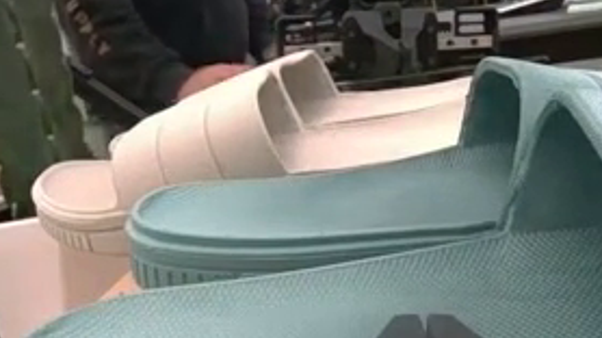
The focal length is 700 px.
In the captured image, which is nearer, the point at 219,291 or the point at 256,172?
the point at 219,291

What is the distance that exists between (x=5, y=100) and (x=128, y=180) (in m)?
0.198

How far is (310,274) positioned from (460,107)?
0.755 feet

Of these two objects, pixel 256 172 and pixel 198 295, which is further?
pixel 256 172

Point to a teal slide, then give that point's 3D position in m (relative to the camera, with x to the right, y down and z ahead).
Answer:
(587,256), at (0.069, 0.021, 0.162)

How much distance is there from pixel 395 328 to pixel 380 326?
0.043 meters

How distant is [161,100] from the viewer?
0.786m

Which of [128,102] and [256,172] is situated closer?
[256,172]

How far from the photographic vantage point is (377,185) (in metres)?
0.247

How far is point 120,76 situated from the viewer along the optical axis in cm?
78.3

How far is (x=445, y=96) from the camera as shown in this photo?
0.410 m

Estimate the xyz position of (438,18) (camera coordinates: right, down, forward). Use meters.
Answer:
(0.112, -0.121, 0.567)

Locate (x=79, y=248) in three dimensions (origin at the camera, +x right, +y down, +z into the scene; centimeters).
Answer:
(-10.0, 3.7, 32.9)

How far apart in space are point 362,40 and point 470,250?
15.22 inches

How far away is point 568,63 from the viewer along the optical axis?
1023 mm

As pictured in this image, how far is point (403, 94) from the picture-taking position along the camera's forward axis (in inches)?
17.01

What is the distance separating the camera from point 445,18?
571mm

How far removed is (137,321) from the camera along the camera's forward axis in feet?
0.514
